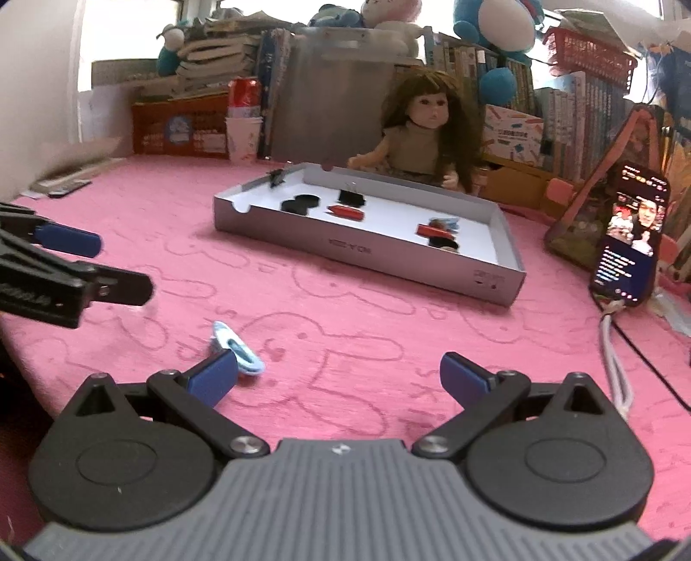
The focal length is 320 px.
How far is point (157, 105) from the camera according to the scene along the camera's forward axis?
2.078ft

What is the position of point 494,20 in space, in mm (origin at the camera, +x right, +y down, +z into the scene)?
(301, -504, 431)

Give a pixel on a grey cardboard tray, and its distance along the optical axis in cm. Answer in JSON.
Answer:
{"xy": [354, 250], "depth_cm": 27.6}

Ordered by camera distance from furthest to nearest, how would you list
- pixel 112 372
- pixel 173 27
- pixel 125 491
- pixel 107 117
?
1. pixel 107 117
2. pixel 173 27
3. pixel 112 372
4. pixel 125 491

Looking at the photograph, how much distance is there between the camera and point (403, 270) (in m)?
0.270

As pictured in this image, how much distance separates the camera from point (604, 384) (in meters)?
0.174

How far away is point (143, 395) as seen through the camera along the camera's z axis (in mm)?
74

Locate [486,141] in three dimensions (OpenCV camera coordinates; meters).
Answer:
(0.266, -0.248, 0.515)

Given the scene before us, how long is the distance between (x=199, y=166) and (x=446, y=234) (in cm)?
49.1

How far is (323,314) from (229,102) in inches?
20.57

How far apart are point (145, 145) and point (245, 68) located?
1.249 ft

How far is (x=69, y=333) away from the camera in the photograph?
163 millimetres

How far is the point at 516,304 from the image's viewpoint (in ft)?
0.851

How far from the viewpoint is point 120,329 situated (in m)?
0.178

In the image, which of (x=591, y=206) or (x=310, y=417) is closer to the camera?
(x=310, y=417)

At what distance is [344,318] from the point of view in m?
0.221

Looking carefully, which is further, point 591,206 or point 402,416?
point 591,206

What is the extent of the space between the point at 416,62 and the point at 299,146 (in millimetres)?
293

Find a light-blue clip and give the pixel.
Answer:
(235, 348)
